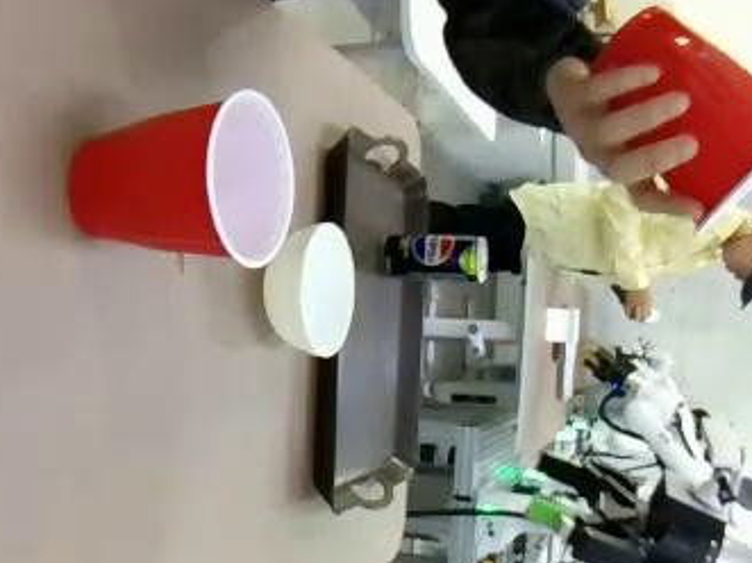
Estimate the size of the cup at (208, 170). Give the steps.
Actual span ≈ 12.5 cm
Edge pixels: (84, 145), (293, 188)
Apparent span = √((293 − 84)² + (188 − 145)²) = 213 px
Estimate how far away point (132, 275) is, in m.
0.521
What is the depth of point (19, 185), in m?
0.419
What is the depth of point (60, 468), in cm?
47.1
